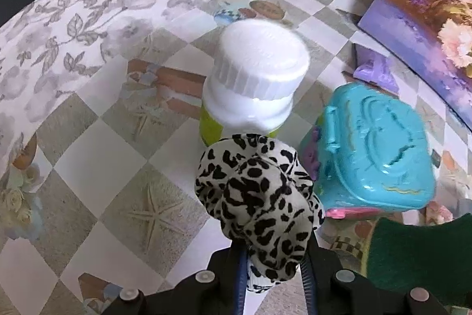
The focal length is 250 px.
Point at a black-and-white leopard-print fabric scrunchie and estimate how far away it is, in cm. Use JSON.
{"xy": [252, 183], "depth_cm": 9.3}
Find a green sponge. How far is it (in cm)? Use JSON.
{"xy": [439, 258], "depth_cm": 13.0}
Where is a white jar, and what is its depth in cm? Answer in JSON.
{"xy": [262, 60], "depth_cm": 11.3}
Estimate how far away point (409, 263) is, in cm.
13.6
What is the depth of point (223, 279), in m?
0.080
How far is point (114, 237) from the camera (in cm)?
14.9
